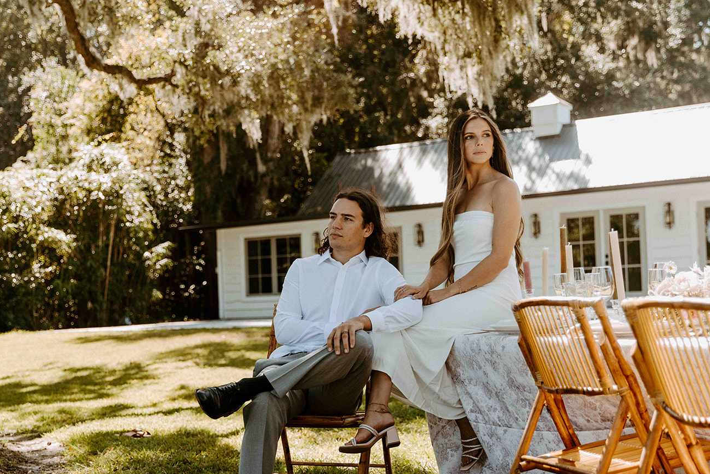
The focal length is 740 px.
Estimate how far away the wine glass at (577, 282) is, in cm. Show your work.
Edges: (577, 267), (577, 296)
Real size ≈ 12.1 cm
Size in the image = 296 − 267 = 29 px
Depth = focal length × real size ÷ size in the image = 740 × 12.1 ÷ 29 = 308.8 cm
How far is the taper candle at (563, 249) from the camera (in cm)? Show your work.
Edges: (563, 226), (564, 272)
Real size ≈ 22.3 cm
Size in the image = √((564 − 563)² + (272 − 226)²) = 46 px
Depth = focal length × real size ÷ size in the image = 740 × 22.3 ÷ 46 = 358.7 cm
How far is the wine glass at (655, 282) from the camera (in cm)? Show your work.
Edges: (656, 268), (655, 295)
Real size ≈ 10.9 cm
Size in the image = √((656 − 655)² + (295 − 268)²) = 27 px
Depth = focal length × real size ÷ size in the image = 740 × 10.9 ÷ 27 = 298.7 cm
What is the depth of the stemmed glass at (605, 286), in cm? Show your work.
Edges: (605, 266), (606, 302)
Real size ≈ 14.8 cm
Size in the image = √((606 − 605)² + (302 − 266)²) = 36 px
Depth = focal length × real size ÷ size in the image = 740 × 14.8 ÷ 36 = 304.2 cm
